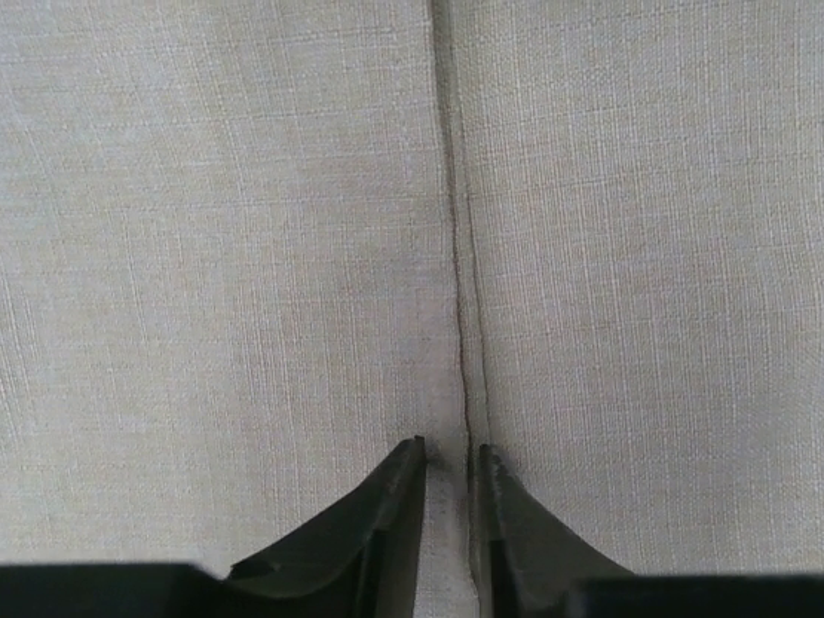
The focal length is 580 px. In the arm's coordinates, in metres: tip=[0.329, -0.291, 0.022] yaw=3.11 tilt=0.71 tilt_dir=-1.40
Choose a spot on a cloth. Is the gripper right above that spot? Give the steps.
Cloth: at (667, 223)
Where the gripper would land: (454, 451)
Gap right in the image ≈ 0.051 m
Gap up in the image ≈ 0.059 m
Image right, in the arm's axes = (cos(yaw), sin(yaw)) = (cos(3.11), sin(3.11)) = (-1.000, 0.032)
Image up, in the arm's axes = (-sin(yaw), cos(yaw)) = (-0.032, -1.000)
Move = gap right * image right + gap up * image up = 0.051 * (-1.000, 0.032) + 0.059 * (-0.032, -1.000) = (-0.053, -0.057) m
New position = tip + move = (0.329, -0.291) + (-0.053, -0.057) = (0.276, -0.348) m
Length of the move = sqrt((-0.053)^2 + (-0.057)^2) = 0.078 m
Lined up (within 0.02 m)? 0.078 >= 0.02, so no
